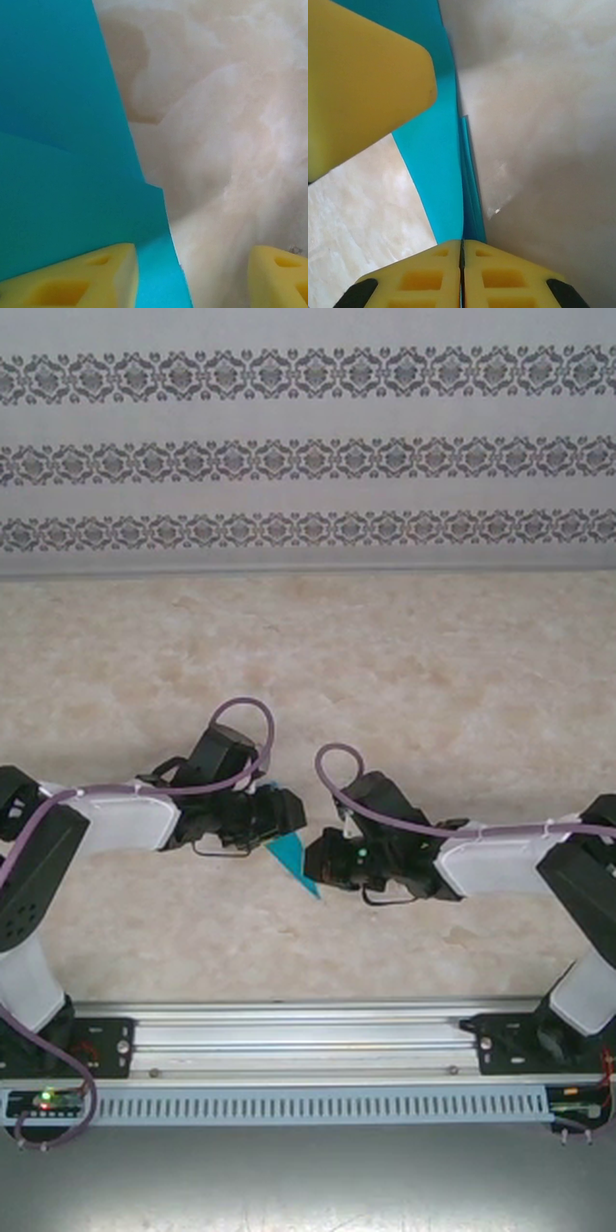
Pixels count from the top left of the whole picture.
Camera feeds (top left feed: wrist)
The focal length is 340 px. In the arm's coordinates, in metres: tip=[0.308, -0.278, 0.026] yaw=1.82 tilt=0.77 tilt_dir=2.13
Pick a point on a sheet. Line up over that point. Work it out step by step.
Sheet: at (16, 144)
Where the gripper would land: (169, 245)
Offset right in the image ≈ -0.040 m
Offset up in the image ≈ 0.038 m
Image right, in the arm's axes = (cos(yaw), sin(yaw)) = (cos(1.82), sin(1.82)) = (-0.247, 0.969)
Image up, in the arm's axes = (-sin(yaw), cos(yaw)) = (-0.969, -0.247)
Move = offset right × image right + offset up × image up = -0.040 × (-0.247, 0.969) + 0.038 × (-0.969, -0.247) = (-0.027, -0.048) m
Target = tip + move = (0.308, -0.278) + (-0.027, -0.048) = (0.281, -0.326) m
Distance to move = √((-0.027)² + (-0.048)²) = 0.055 m
Lined up before the move (within 0.02 m)? 0.055 ≥ 0.02, so no
